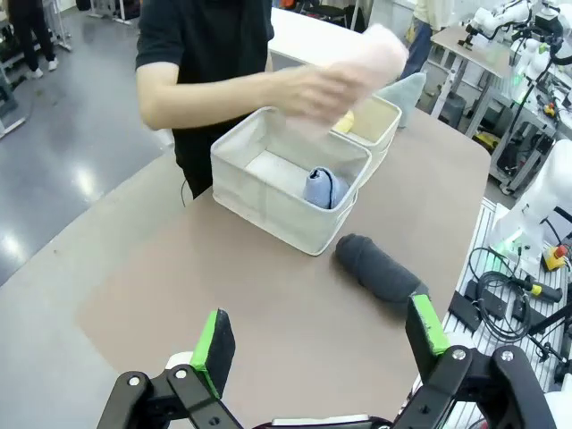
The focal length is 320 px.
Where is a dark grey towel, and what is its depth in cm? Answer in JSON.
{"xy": [378, 273], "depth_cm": 57.7}
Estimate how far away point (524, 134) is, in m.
2.285
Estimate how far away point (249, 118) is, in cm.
69.0
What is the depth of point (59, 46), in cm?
304.2
